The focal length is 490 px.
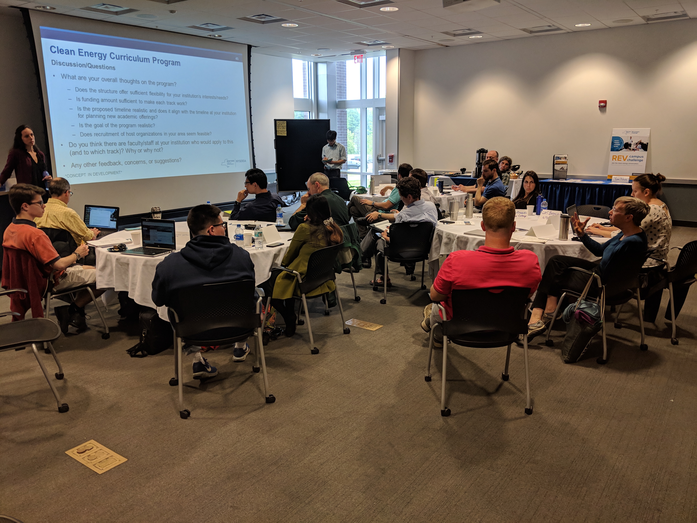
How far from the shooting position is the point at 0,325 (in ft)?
9.72

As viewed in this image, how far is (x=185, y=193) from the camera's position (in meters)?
9.03

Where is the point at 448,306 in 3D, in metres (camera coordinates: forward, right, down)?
(2.90, 0.59, 0.27)

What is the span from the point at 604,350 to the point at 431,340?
138 cm

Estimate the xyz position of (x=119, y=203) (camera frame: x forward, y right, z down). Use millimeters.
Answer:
(7961, -3719, -936)

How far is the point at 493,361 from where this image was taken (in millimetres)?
3600

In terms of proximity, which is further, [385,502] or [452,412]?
[452,412]

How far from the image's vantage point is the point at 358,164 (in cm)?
1332

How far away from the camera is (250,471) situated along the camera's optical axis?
7.89 ft

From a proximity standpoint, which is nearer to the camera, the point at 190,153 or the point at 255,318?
the point at 255,318

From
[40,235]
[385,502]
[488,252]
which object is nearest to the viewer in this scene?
[385,502]

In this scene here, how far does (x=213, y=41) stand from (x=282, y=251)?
6741 millimetres

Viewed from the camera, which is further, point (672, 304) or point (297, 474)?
point (672, 304)

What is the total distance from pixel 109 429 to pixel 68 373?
941 mm

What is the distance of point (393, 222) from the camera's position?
17.3ft

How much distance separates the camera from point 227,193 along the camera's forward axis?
986 cm

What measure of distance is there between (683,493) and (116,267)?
374 centimetres

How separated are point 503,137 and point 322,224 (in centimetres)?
747

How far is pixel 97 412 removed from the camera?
9.71ft

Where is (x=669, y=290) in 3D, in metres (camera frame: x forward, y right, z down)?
(3.98, 2.61, 0.24)

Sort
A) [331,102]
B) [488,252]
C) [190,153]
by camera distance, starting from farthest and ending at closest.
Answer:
[331,102] > [190,153] > [488,252]

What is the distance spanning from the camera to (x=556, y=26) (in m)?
8.25

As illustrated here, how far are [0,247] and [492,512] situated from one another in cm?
675
